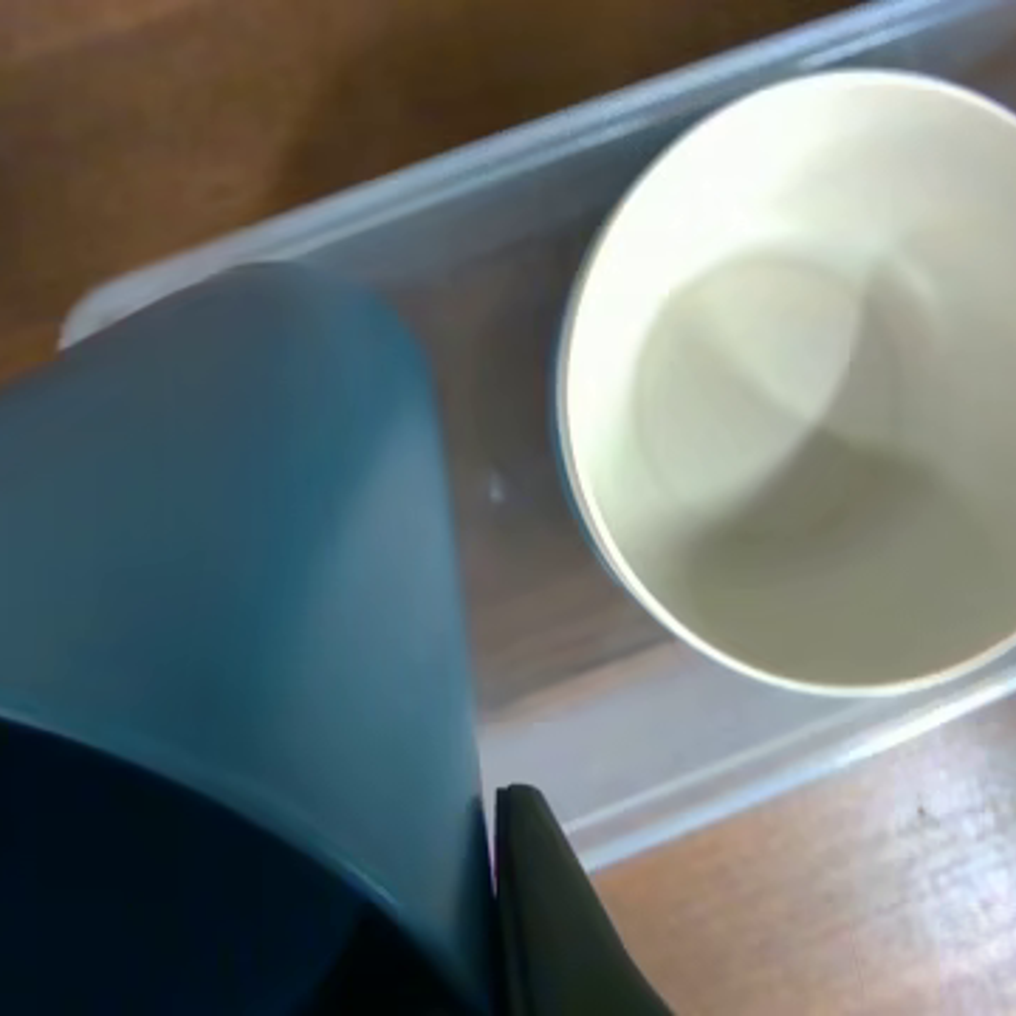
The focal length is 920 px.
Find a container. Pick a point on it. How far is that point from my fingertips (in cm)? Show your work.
Where the fingertips would meet: pixel (482, 834), depth ≈ 9.5 cm
Container: pixel (661, 743), depth ≈ 35.0 cm
Forward = object depth − fingertip depth = 35.0 − 9.5 = 25.5 cm
Right of the fingertips ≈ 6.6 cm
Down from the fingertips ≈ 5.6 cm
Straight-line distance = √(forward² + right² + down²) = √(25.5² + 6.6² + 5.6²) = 26.9 cm
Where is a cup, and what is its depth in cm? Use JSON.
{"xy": [856, 382], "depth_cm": 31.5}
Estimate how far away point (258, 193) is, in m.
0.318
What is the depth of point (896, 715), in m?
0.247
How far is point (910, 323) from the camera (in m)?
0.307
